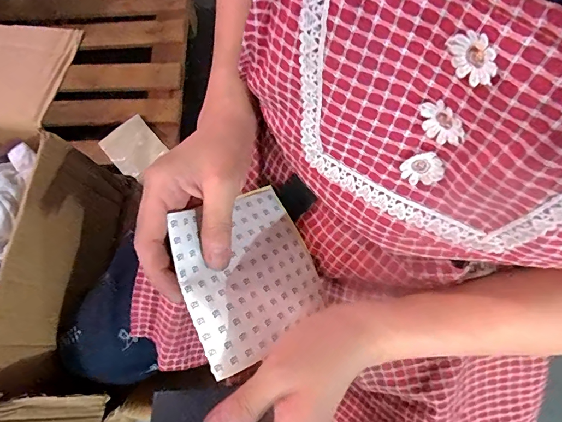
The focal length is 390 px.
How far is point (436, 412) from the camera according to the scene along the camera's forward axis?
0.354 metres

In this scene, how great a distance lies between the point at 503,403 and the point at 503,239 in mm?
231

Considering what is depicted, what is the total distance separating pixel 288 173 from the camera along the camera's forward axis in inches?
13.66

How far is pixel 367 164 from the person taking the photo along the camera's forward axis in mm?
255

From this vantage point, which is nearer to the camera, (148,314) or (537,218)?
(537,218)

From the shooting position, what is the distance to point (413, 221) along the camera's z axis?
26.2cm

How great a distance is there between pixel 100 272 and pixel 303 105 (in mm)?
484

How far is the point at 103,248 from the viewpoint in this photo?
0.622 metres

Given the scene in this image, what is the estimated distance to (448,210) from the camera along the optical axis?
25.5 cm

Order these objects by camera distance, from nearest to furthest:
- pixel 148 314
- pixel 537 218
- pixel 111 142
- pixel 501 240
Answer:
pixel 537 218 < pixel 501 240 < pixel 148 314 < pixel 111 142

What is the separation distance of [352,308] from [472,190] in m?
0.116

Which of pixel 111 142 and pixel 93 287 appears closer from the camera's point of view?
pixel 93 287

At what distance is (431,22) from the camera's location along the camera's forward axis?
0.197m

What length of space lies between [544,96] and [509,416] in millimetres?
341

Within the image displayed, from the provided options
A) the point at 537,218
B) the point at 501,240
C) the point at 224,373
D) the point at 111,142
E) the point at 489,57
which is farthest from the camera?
the point at 111,142

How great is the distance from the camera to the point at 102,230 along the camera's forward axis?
62.5 centimetres

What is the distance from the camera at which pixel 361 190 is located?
0.266 metres

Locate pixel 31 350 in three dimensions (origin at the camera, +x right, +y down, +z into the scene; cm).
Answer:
(-30.7, 17.1, 49.0)

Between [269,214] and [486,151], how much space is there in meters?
0.193

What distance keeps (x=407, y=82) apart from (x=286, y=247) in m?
0.174

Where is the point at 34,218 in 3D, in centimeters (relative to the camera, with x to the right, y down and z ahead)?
(-31.2, 0.9, 50.3)

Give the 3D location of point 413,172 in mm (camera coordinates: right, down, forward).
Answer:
(85, -25, 249)

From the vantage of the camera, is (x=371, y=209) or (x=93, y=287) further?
(x=93, y=287)
